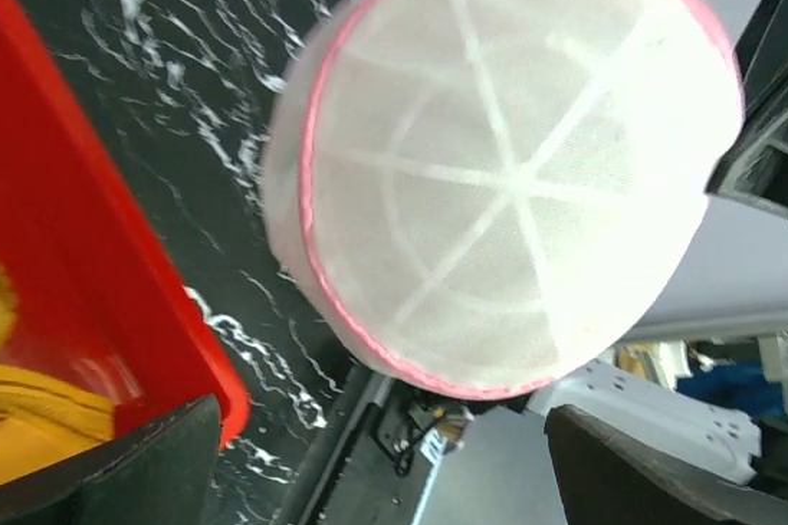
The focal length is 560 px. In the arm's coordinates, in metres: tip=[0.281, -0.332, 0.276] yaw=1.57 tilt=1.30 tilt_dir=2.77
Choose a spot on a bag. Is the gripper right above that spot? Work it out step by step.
Bag: at (506, 190)
Where the gripper would land: (43, 441)
Gap right in the image ≈ 0.029 m
Gap up in the image ≈ 0.071 m
Image right, in the arm's axes = (cos(yaw), sin(yaw)) = (cos(1.57), sin(1.57)) = (0.001, 1.000)
Image up, in the arm's axes = (-sin(yaw), cos(yaw)) = (-1.000, 0.001)
Move = gap right × image right + gap up × image up = 0.029 × (0.001, 1.000) + 0.071 × (-1.000, 0.001) = (-0.071, 0.029) m
New position = tip + move = (0.281, -0.332) + (-0.071, 0.029) = (0.210, -0.303) m
Distance to move = √((-0.071)² + 0.029²) = 0.077 m
Lined up (within 0.02 m)? 0.077 ≥ 0.02, so no
